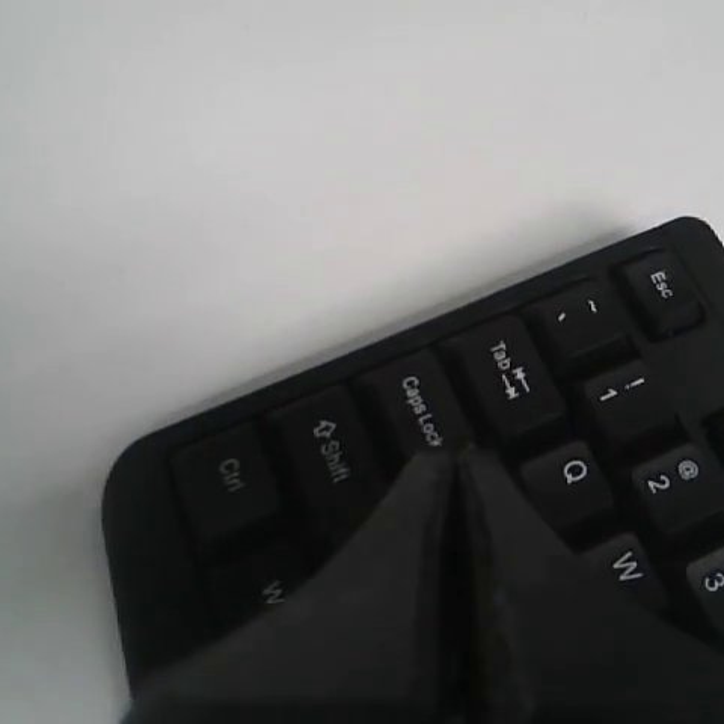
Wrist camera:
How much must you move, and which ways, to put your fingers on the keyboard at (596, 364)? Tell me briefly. Go 3.0 cm to the right, 1.4 cm up and 3.8 cm forward.
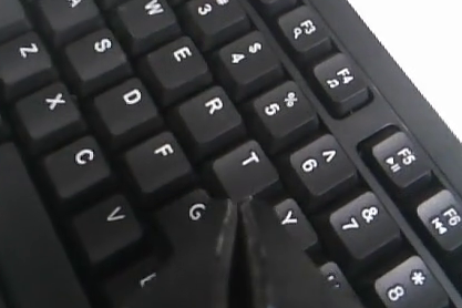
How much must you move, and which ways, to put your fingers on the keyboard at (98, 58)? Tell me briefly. Go 4.0 cm to the left, 3.3 cm up and 5.5 cm forward.
